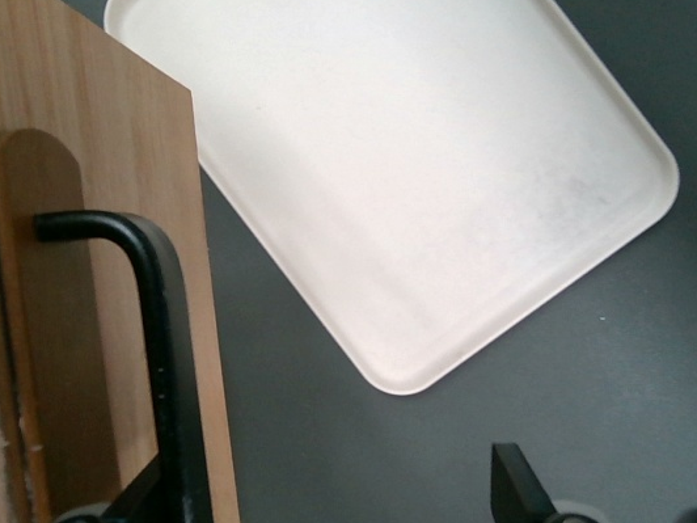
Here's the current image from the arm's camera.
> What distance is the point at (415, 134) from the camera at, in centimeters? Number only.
37.5
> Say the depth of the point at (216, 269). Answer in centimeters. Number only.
40.6
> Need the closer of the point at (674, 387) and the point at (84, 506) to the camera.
point at (84, 506)
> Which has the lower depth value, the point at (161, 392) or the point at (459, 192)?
point at (161, 392)
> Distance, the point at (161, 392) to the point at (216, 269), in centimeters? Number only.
29.4
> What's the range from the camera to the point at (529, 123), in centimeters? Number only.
36.2
